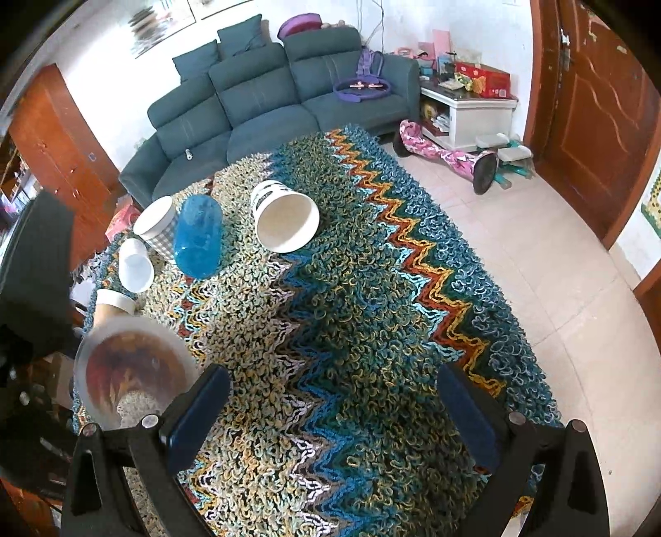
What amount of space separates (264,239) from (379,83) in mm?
1662

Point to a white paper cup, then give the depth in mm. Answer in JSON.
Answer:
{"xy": [285, 218], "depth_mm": 267}

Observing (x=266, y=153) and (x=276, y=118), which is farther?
(x=276, y=118)

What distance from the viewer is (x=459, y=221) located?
108.3 cm

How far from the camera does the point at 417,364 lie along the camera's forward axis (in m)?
0.194

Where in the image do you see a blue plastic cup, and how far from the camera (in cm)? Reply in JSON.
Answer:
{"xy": [198, 235], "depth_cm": 26.0}

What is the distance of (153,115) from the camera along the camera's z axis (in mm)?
1208

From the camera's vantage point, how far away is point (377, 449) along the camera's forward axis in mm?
162

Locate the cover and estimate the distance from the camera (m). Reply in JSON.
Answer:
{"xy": [372, 310], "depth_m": 0.229}

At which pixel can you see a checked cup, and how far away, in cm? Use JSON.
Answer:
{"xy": [159, 227], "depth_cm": 26.7}

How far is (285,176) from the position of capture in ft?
1.263

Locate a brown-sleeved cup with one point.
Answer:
(111,305)

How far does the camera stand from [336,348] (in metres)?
0.217

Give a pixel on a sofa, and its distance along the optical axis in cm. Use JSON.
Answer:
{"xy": [269, 103], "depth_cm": 142.8}

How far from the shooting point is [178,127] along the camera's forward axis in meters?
1.343

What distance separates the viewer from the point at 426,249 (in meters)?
0.254

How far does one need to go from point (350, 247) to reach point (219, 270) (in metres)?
0.165

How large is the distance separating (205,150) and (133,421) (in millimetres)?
1722

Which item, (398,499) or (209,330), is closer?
(398,499)

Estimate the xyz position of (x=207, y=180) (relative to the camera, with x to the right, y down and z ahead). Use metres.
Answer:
(-0.269, -0.236, 0.454)

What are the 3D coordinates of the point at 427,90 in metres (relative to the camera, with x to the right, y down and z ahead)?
(0.574, -1.250, 1.140)

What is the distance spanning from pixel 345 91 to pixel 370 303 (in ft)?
5.224
